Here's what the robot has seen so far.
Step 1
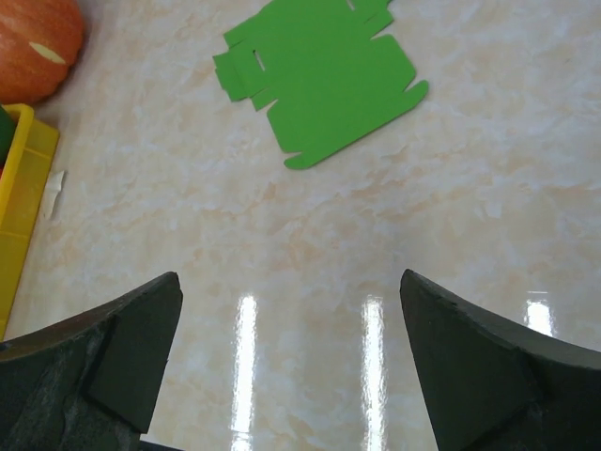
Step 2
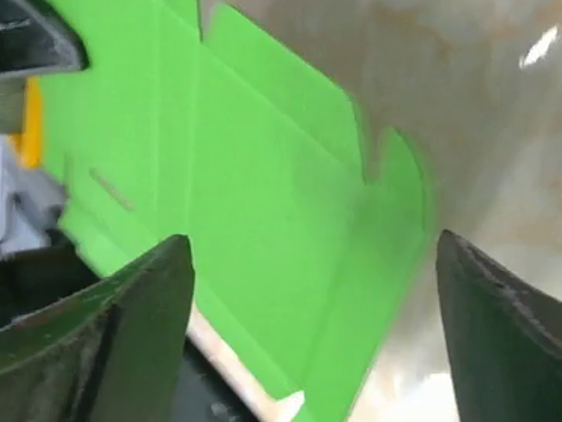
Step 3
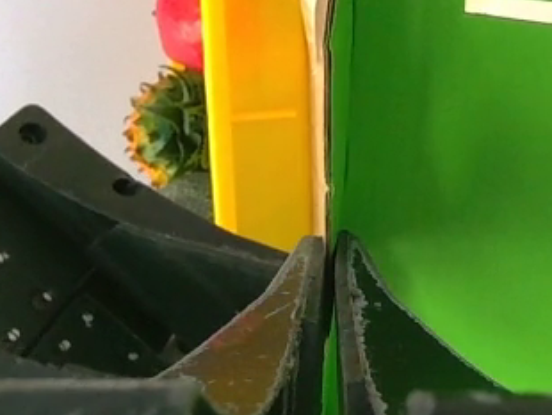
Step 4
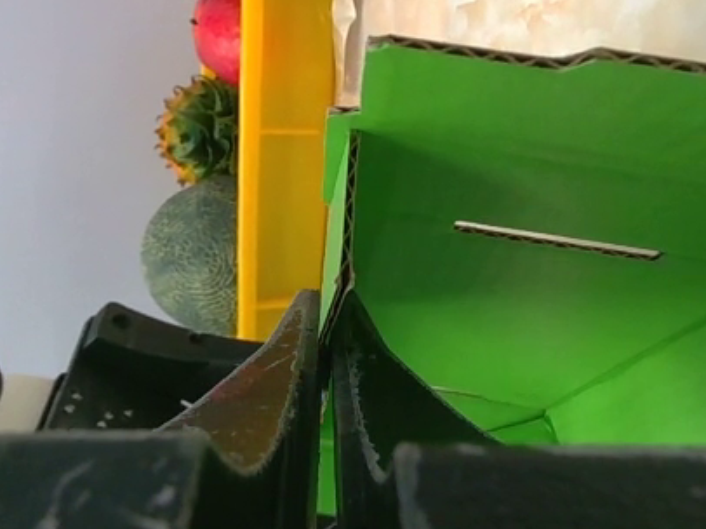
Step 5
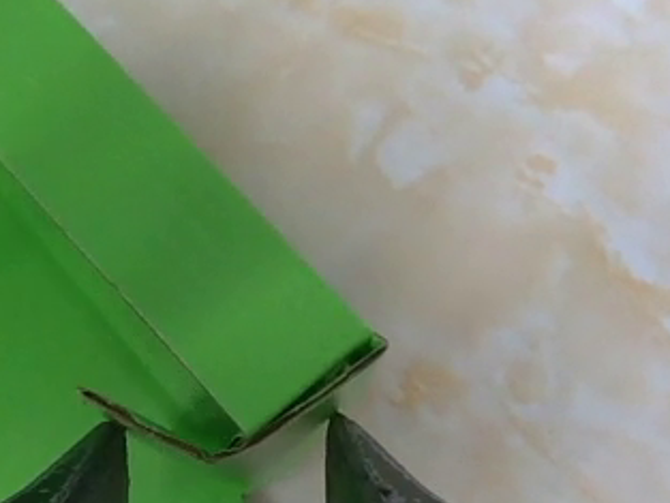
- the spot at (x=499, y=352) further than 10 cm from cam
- Yes
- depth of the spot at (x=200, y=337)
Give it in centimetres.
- Approximately 11.5 cm
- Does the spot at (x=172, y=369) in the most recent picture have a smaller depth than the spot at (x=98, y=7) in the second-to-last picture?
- Yes
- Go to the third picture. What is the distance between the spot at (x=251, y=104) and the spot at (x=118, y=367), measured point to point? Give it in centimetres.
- Approximately 22.4 cm
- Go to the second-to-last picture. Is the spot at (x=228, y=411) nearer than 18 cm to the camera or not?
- Yes
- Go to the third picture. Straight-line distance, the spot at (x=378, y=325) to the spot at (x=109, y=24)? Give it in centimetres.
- Approximately 65.1 cm
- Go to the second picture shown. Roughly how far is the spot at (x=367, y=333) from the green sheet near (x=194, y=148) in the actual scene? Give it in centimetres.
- Approximately 9.3 cm
